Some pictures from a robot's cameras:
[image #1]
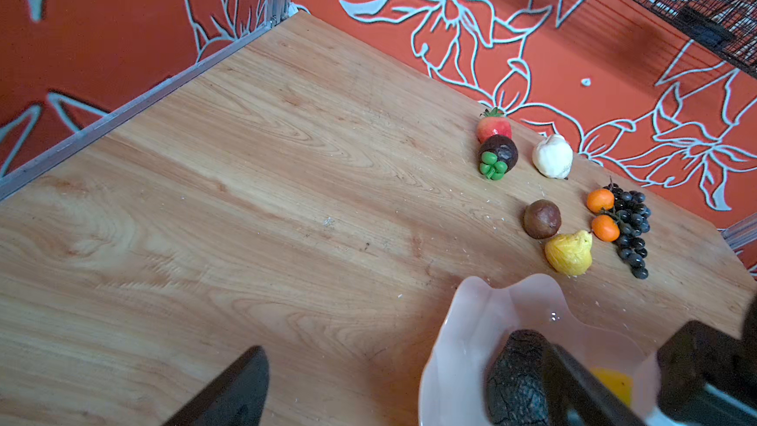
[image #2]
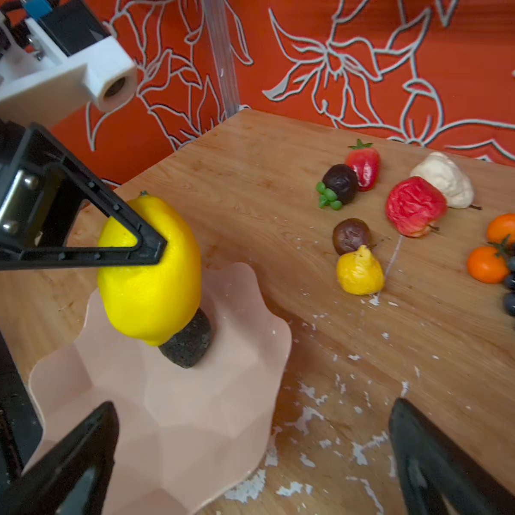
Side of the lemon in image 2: left.
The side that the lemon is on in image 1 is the right.
